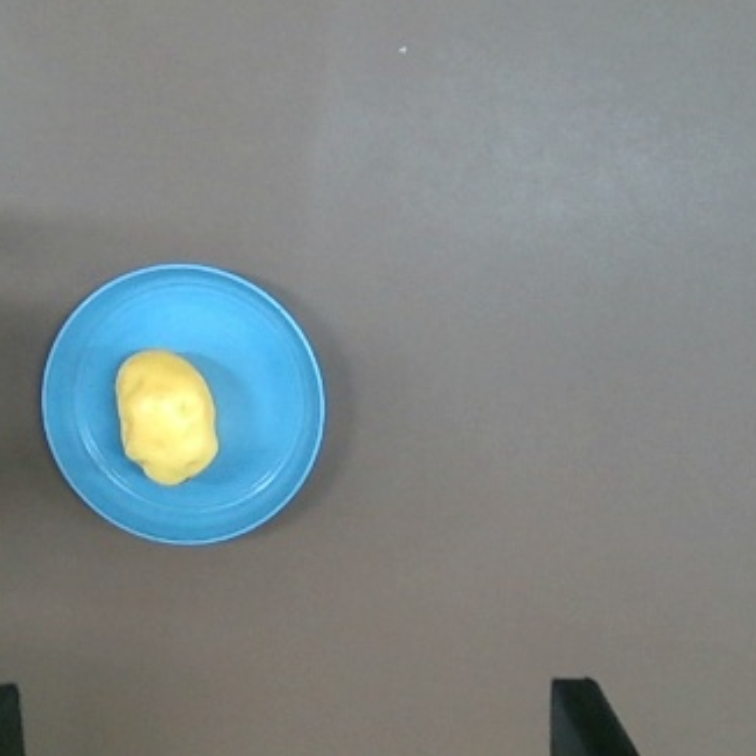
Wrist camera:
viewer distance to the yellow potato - 59.3 centimeters
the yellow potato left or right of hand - left
